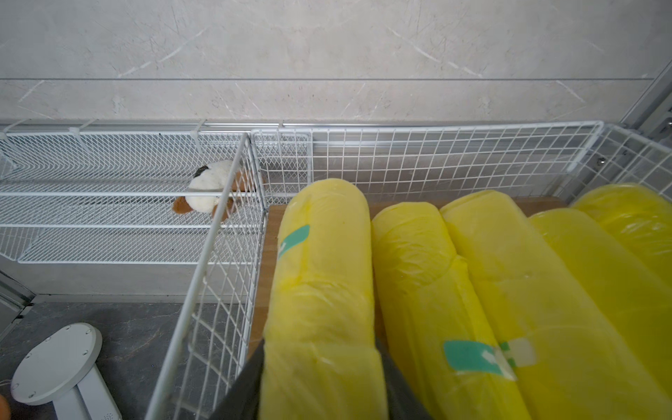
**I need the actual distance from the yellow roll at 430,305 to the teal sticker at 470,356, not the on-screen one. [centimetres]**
2 cm

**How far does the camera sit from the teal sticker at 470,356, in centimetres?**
9 cm

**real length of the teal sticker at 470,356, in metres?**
0.02 m

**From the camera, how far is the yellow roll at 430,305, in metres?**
0.11 m

